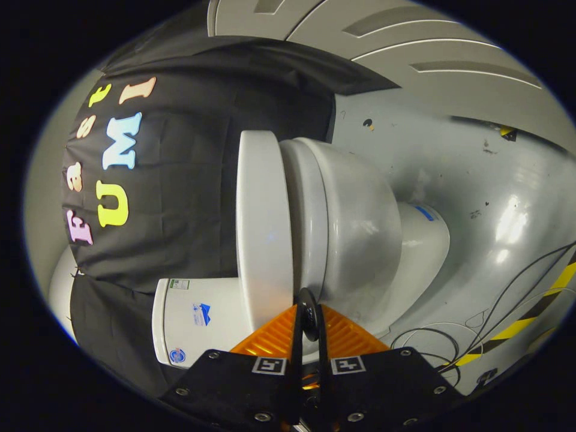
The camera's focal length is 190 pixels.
Which is farther out, the spot at (442, 339) or the spot at (407, 327)?
Answer: spot at (407, 327)
What's the length of the vector from the spot at (215, 135) to the spot at (307, 92), in cm? Just the number.
Answer: 59.5
Compute the depth of the spot at (189, 155) in camera coordinates. Use cm. Just the number.
Answer: 91.7
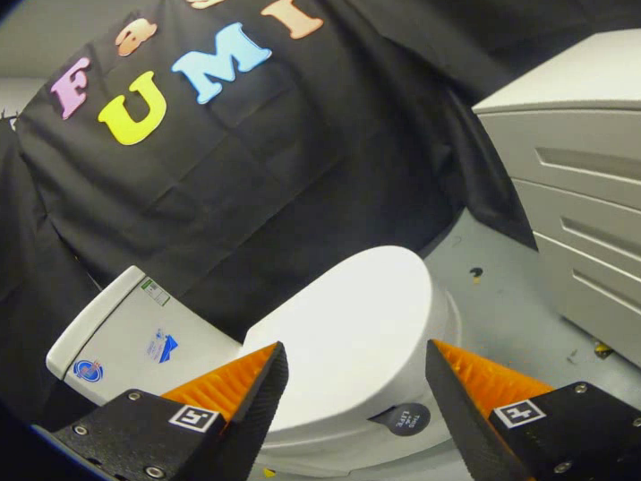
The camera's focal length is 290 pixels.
Which is farther out, the spot at (464, 287) or the spot at (131, 226)?
Answer: spot at (131, 226)
What's the length of the vector from the spot at (516, 125) to the spot at (132, 157), in cm? Just the number.
Answer: 128.0
Compute the depth of the spot at (516, 125) in camera coordinates. Use cm. Just the number.
Answer: 22.1
